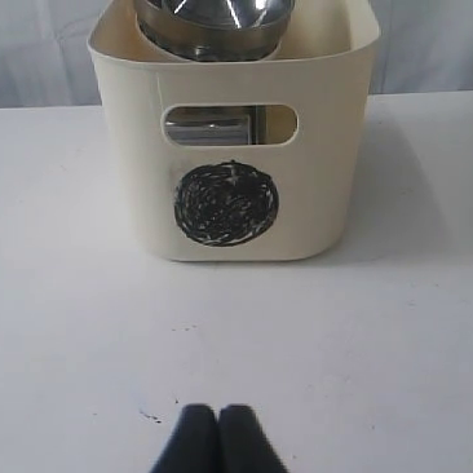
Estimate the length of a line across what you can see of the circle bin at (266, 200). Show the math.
True size ≈ 15.7 cm
Edges: (109, 130), (362, 130)
Apparent size = 362 − 109 = 253 px
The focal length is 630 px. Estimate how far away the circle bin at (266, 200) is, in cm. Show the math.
Distance from the camera = focal length × true size / apparent size = 630 × 15.7 / 253 = 39.1 cm
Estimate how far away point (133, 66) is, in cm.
35.3
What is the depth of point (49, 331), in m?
0.391
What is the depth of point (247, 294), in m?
0.415
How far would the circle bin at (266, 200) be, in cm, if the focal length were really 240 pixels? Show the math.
Distance from the camera = focal length × true size / apparent size = 240 × 15.7 / 253 = 14.9 cm
